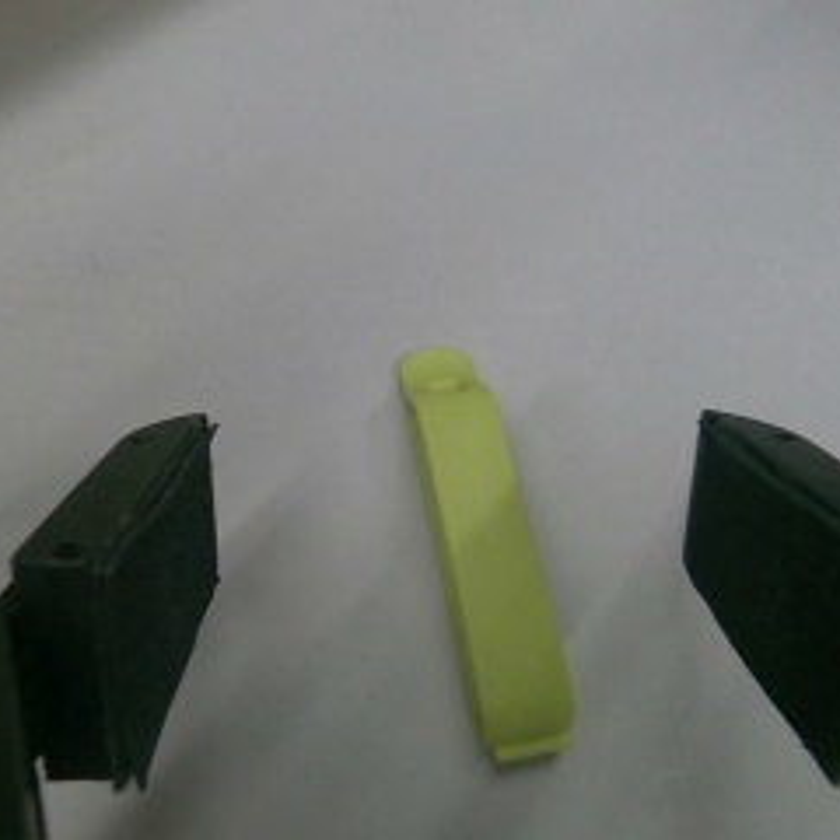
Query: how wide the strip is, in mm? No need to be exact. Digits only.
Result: 14
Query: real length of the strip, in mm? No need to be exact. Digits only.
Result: 68
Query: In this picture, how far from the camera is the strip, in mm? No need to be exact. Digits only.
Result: 108
